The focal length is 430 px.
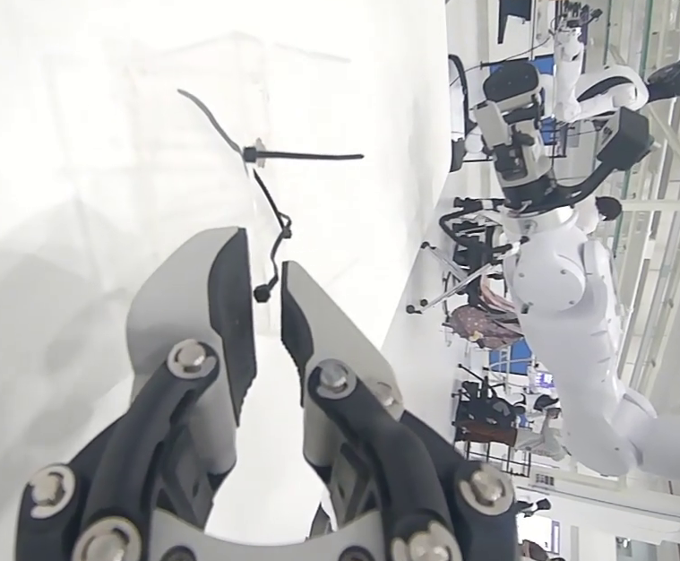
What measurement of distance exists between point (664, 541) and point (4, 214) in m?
7.574

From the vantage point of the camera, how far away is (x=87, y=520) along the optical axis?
5.9 cm

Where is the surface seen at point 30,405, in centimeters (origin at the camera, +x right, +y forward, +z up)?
(-8.5, 10.5, -3.5)

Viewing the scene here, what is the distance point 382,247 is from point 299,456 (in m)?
0.206

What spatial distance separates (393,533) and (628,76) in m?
2.914

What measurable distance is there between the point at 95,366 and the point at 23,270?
3.9 centimetres

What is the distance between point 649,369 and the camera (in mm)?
6173

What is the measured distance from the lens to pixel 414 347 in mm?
3741

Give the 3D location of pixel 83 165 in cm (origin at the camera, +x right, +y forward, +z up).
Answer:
(-7.6, 11.6, 3.5)

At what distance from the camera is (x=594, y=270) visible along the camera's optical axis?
53.5 centimetres

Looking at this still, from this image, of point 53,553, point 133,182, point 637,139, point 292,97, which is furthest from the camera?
point 637,139

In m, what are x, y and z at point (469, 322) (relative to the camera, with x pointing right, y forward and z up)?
(0.930, 3.307, -0.301)

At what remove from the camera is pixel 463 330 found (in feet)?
10.895

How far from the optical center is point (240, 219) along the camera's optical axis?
0.197 m

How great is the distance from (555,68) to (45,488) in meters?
2.849

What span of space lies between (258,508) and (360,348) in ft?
0.587

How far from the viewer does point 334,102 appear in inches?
11.40

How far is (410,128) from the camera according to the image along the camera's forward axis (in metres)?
0.479

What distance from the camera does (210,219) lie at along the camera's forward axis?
175mm

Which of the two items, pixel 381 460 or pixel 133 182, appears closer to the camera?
pixel 381 460

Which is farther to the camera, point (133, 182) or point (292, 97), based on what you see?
point (292, 97)

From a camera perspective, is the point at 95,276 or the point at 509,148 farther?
the point at 509,148

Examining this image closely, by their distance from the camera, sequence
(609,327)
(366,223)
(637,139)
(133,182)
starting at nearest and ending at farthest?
(133,182) → (366,223) → (637,139) → (609,327)
